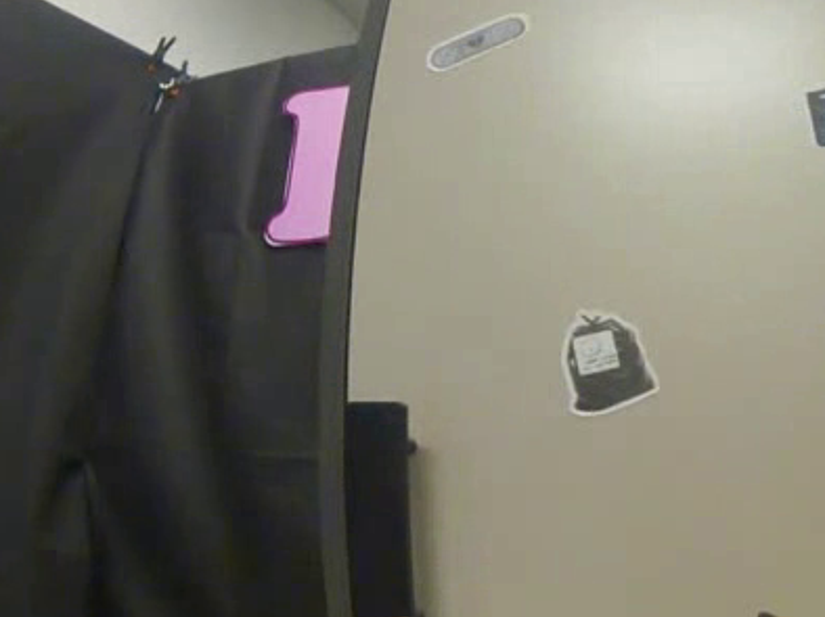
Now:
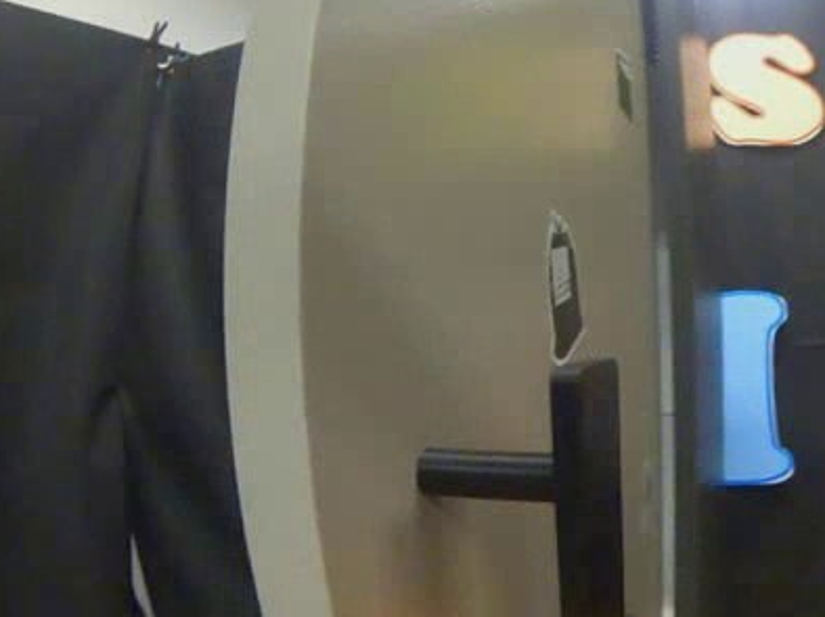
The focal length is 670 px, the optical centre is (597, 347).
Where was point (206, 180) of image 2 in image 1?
[218, 231]
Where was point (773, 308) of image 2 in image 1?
out of view
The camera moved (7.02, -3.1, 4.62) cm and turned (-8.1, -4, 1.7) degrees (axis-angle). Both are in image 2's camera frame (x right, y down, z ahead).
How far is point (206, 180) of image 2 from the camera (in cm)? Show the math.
Match in image 1: (218, 231)
Lens distortion: too large to triangulate
Depth ≈ 96.9 cm
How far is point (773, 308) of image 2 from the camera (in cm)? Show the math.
Match in image 1: out of view, so can't triangulate
Depth ≈ 79.2 cm
